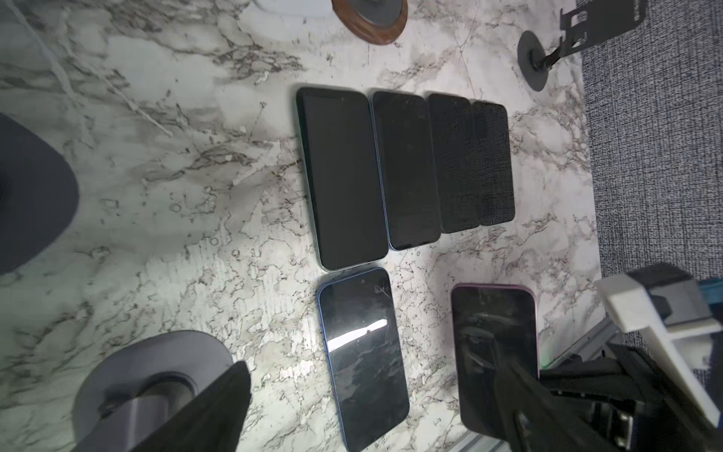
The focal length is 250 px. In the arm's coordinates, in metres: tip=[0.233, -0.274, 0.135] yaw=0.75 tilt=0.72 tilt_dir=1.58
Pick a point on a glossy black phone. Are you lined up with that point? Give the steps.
Glossy black phone: at (400, 110)
Going straight down, the gripper lands at: (288, 305)
Offset right in the picture ≈ 0.106 m
Offset up in the picture ≈ 0.172 m
Picture right, in the arm's axes = (cos(yaw), sin(yaw)) = (cos(0.75), sin(0.75)) = (0.732, 0.682)
Picture up, in the arm's axes = (-sin(yaw), cos(yaw)) = (-0.682, 0.732)
Move = offset right · picture right + offset up · picture up = 0.106 · (0.732, 0.682) + 0.172 · (-0.682, 0.732) = (-0.040, 0.198) m
Target = tip + move = (0.233, -0.274) + (-0.040, 0.198) = (0.193, -0.076) m
Distance to move = √((-0.040)² + 0.198²) = 0.202 m
Lined up (within 0.02 m)? 0.202 ≥ 0.02, so no
